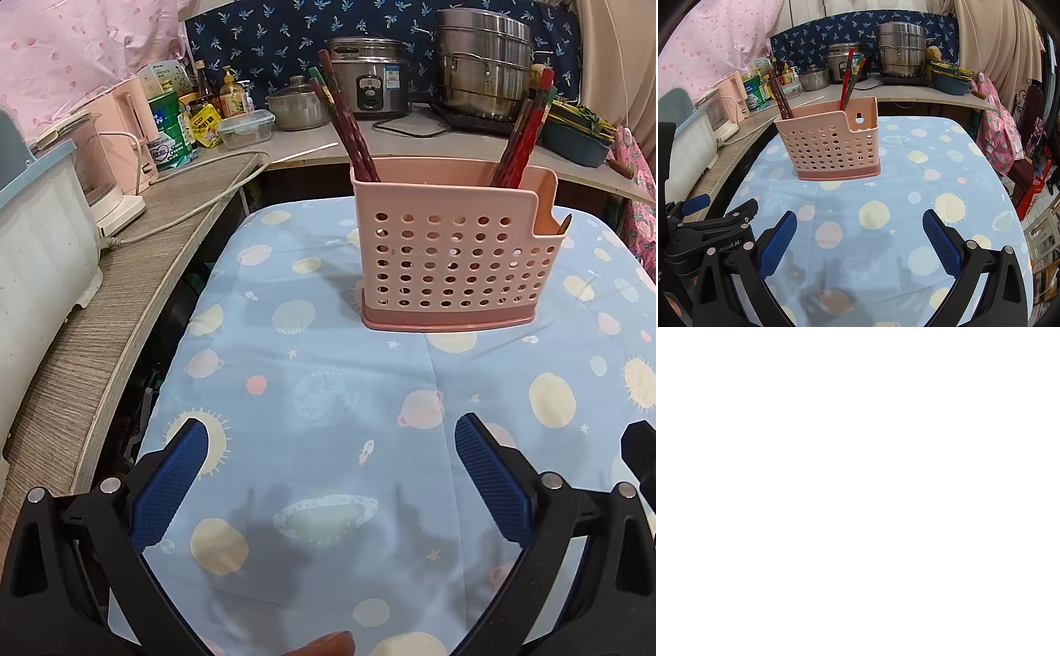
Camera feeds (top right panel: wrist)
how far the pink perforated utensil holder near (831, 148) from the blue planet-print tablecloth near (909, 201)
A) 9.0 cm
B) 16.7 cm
B
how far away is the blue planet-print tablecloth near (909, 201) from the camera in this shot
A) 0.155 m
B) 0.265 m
B
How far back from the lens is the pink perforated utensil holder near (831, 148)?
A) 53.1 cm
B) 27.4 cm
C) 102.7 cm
B
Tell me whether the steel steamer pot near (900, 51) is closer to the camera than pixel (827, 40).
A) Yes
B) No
A
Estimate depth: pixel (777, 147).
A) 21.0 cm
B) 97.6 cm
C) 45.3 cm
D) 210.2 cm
C
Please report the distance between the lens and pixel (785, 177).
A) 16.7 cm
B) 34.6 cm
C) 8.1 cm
B
